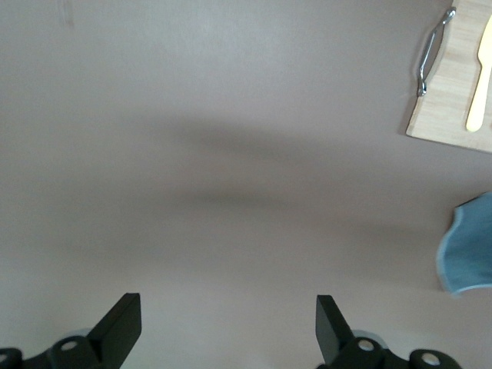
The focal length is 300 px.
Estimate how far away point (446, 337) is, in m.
0.618
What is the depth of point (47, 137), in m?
0.430
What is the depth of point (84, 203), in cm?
46.9
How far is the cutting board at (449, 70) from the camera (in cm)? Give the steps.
Actual size ≈ 17.2 cm
Edges: (449, 23), (449, 144)
Apparent size = 144 − 23 = 121 px
Depth = focal length × actual size ÷ apparent size = 300 × 17.2 ÷ 121 = 42.6 cm
